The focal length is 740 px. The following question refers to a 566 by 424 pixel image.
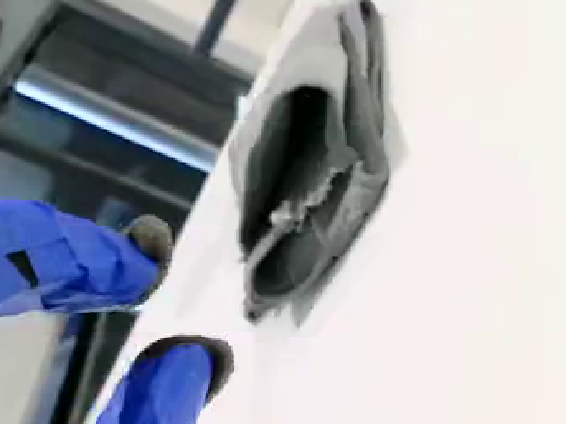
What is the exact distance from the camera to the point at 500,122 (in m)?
0.244

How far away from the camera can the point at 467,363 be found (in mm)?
201

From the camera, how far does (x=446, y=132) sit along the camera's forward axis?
0.277 meters

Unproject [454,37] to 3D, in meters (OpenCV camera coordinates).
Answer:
(0.070, -0.070, 0.314)

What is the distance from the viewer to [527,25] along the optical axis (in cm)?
25.9

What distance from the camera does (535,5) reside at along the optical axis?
0.855ft

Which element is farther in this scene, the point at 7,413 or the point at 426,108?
the point at 7,413

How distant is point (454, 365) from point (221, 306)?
27.2cm

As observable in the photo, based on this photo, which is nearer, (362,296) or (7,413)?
(362,296)

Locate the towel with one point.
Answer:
(311,162)

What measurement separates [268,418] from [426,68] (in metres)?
0.163

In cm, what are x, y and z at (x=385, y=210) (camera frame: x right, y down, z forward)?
(4.0, -0.1, 29.4)

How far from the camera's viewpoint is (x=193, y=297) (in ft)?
1.826

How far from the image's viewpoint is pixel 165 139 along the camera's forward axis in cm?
196.8

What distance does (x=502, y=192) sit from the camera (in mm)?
224

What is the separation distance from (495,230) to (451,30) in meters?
0.130

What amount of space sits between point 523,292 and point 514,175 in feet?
0.142
